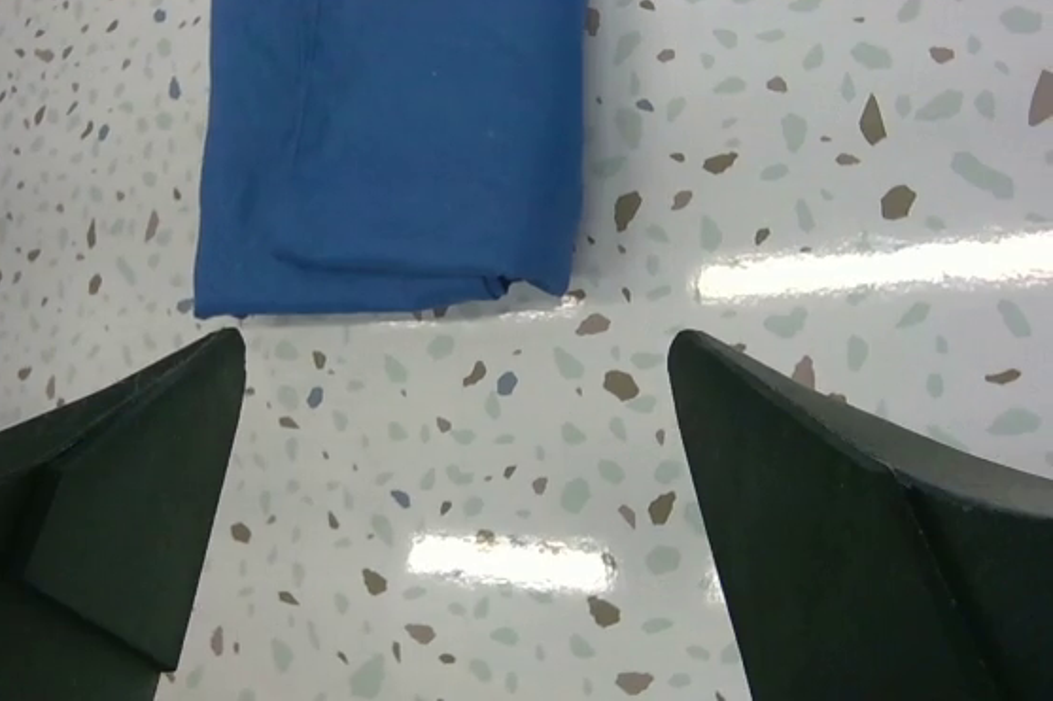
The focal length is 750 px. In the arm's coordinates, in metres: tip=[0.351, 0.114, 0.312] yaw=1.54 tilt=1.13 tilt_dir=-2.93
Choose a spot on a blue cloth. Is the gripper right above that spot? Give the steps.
Blue cloth: at (396, 138)
Going straight down, the gripper lands at: (705, 383)
Offset right in the image ≈ -0.149 m
Offset up in the image ≈ 0.139 m
Image right, in the arm's axes = (cos(yaw), sin(yaw)) = (cos(1.54), sin(1.54)) = (0.031, 1.000)
Image up, in the arm's axes = (-sin(yaw), cos(yaw)) = (-1.000, 0.031)
Move = offset right × image right + offset up × image up = -0.149 × (0.031, 1.000) + 0.139 × (-1.000, 0.031) = (-0.144, -0.145) m
New position = tip + move = (0.351, 0.114) + (-0.144, -0.145) = (0.207, -0.031) m
Length of the move = √((-0.144)² + (-0.145)²) = 0.204 m
Lined up (within 0.02 m)? 0.204 ≥ 0.02, so no
